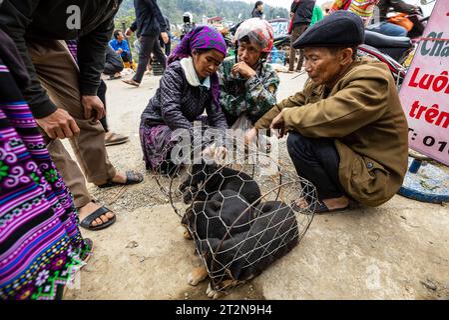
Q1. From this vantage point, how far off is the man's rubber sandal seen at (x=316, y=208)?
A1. Around 135.8 centimetres.

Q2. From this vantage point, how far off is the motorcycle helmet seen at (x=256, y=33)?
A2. Around 144.0 centimetres.

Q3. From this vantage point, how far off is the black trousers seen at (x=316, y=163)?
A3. Around 128.2 centimetres.

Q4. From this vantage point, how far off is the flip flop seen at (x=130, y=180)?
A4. Around 155.2 centimetres.

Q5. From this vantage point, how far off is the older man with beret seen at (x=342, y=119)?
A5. Around 112.3 centimetres.

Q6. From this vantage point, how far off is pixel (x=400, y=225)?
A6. Around 129.7 centimetres.

